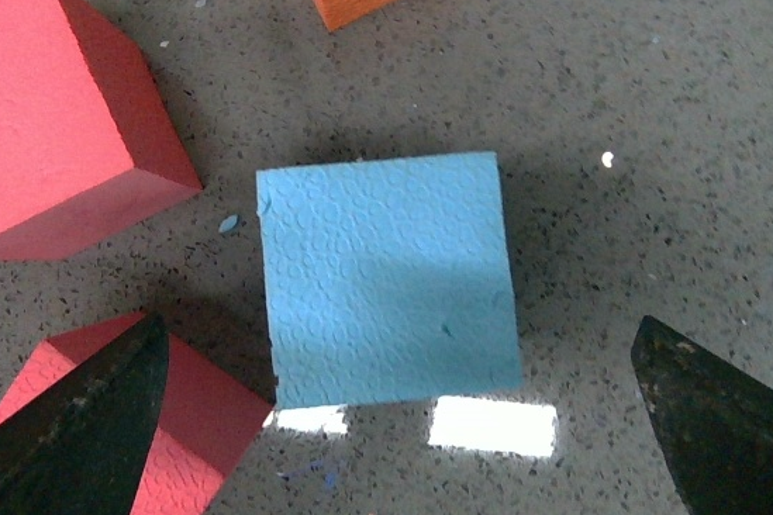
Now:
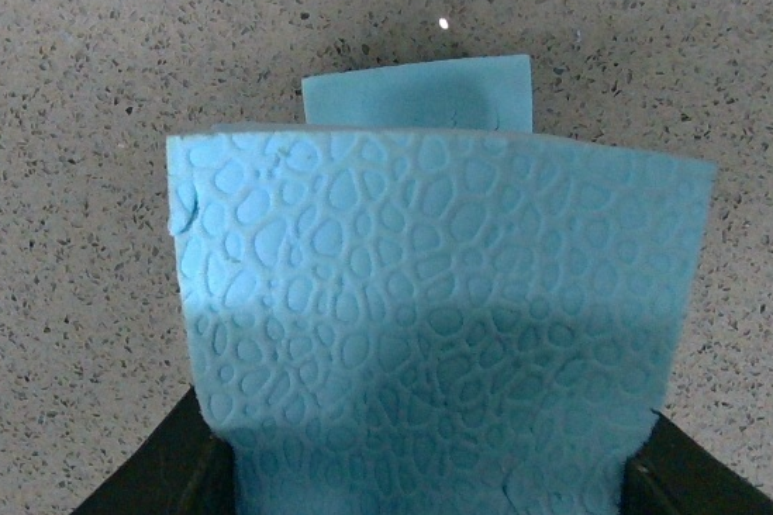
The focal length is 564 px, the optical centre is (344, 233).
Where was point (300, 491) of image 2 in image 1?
moved
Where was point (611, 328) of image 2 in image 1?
moved
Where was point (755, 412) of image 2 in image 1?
out of view
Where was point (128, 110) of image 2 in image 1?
[668, 241]
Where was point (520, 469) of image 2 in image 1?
moved
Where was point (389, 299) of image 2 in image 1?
moved
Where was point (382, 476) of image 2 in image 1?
moved
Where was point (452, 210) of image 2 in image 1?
moved
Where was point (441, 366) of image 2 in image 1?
moved
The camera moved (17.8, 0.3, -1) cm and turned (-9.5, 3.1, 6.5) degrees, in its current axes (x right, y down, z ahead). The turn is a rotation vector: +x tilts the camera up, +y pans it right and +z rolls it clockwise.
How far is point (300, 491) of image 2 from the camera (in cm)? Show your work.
Match in image 1: it moved, so can't triangulate
Depth ~ 6.8 cm
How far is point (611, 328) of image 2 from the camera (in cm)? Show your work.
Match in image 1: it moved, so can't triangulate
Depth ~ 6.4 cm
